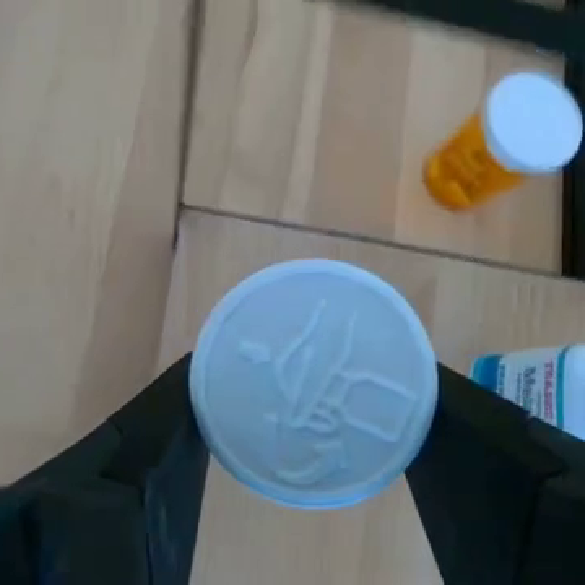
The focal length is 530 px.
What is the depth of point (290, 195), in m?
0.267
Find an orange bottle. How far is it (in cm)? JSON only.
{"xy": [515, 140], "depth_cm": 22.3}
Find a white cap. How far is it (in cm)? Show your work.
Pixel: (312, 376)
Opposite edges: (313, 260), (313, 507)
Size in the image = 507 − 260 = 247 px
Actual size ≈ 3.7 cm
Depth = focal length × actual size ÷ size in the image = 530 × 3.7 ÷ 247 = 7.9 cm
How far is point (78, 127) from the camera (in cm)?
25.8
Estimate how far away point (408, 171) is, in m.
0.281
